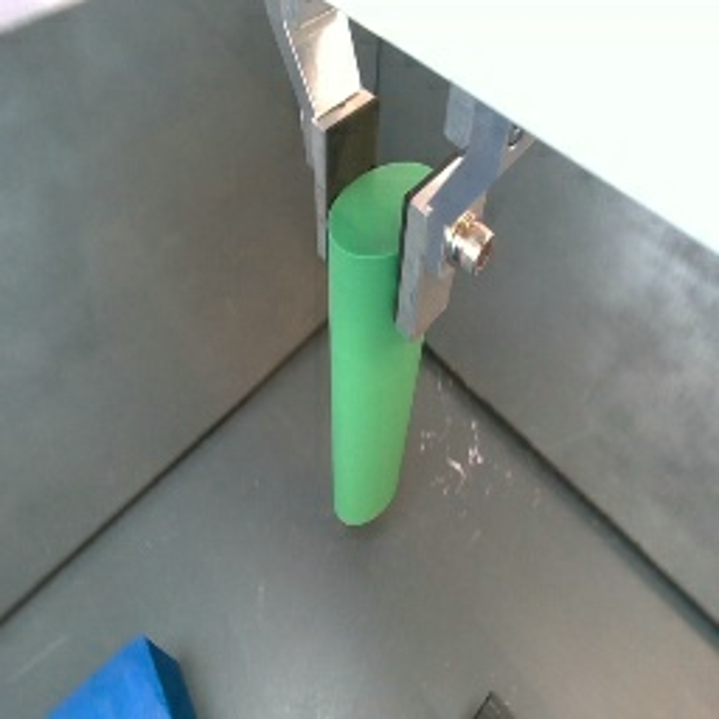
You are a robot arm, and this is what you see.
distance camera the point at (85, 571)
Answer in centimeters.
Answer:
26.7 cm
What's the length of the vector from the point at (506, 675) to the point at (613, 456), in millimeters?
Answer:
118 mm
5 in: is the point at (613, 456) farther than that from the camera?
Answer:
yes
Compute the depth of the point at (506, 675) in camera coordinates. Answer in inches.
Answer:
9.4 in
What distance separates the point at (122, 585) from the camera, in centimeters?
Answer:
26.3 cm
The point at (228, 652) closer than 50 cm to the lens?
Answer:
yes
